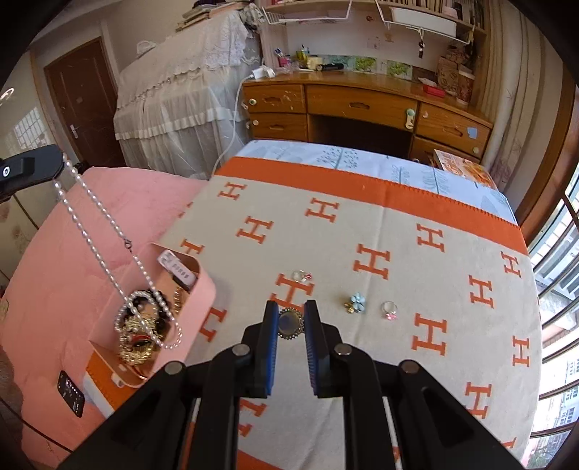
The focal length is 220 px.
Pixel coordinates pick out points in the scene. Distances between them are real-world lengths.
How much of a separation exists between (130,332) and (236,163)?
395mm

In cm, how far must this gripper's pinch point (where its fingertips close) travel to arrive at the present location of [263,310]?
13.1

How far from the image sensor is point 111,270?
487 millimetres

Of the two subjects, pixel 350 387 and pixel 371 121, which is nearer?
pixel 350 387

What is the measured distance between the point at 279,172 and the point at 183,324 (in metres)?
0.323

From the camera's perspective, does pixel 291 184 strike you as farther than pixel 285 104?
No

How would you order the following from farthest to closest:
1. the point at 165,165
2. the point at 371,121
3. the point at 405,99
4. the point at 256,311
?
1. the point at 165,165
2. the point at 371,121
3. the point at 405,99
4. the point at 256,311

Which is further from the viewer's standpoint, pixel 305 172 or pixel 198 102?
pixel 198 102

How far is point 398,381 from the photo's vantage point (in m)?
0.061

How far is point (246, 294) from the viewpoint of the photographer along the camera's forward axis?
0.873ft

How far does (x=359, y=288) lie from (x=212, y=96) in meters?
1.177

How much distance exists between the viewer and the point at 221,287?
274 millimetres

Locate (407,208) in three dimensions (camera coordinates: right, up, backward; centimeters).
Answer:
(19.3, 6.7, -32.5)

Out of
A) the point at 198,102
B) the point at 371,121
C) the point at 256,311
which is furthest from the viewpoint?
the point at 198,102

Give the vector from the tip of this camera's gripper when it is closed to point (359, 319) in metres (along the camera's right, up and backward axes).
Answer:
(0.077, -0.042, -0.102)

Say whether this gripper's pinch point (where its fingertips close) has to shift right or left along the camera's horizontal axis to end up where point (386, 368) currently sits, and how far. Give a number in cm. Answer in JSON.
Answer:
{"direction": "right", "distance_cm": 3.5}

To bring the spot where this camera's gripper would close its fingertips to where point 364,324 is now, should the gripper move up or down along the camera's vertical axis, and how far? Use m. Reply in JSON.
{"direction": "down", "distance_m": 0.047}

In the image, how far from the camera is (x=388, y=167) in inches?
15.82

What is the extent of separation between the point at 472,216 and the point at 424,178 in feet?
0.414

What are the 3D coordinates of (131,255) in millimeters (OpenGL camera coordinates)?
(-451, -18, -510)

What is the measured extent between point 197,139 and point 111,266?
3.313ft

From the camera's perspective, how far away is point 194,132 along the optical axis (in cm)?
113.5

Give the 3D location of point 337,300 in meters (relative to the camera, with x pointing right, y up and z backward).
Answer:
(0.055, -0.059, -0.248)

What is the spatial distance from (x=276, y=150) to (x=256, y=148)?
0.056 metres

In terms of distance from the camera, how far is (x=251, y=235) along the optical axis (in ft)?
1.059

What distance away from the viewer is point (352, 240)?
0.978 ft

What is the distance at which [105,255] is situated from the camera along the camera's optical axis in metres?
0.528
